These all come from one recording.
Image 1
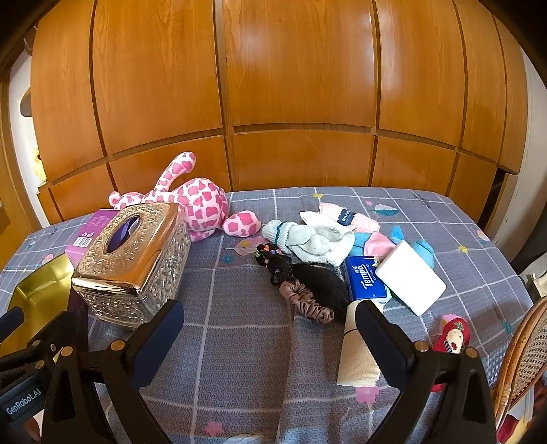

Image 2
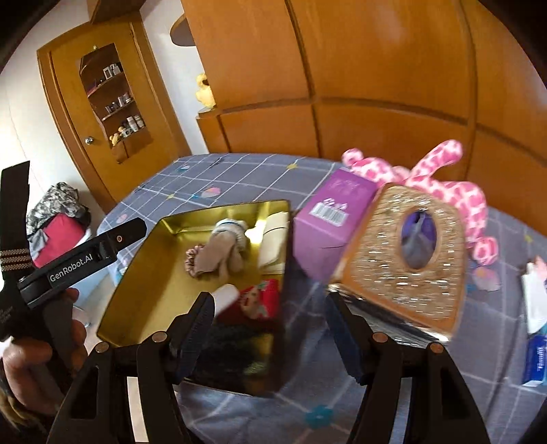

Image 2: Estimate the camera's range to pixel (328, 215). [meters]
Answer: approximately 0.211 meters
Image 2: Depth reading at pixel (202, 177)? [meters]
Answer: approximately 0.634 meters
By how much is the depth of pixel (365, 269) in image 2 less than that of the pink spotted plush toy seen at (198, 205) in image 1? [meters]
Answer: 0.161 meters
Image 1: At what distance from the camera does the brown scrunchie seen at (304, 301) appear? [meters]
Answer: approximately 0.242 meters
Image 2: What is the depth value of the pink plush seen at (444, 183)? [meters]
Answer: approximately 0.194 meters
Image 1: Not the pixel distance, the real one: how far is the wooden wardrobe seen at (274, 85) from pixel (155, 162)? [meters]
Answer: approximately 0.369 meters
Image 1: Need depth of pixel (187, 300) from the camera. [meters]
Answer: approximately 0.273 meters
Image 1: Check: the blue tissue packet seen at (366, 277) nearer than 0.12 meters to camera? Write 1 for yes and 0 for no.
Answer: 0
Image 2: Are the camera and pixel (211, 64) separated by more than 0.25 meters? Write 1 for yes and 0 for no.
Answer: 1
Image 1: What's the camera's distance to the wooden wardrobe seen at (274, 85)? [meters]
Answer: approximately 0.399 meters
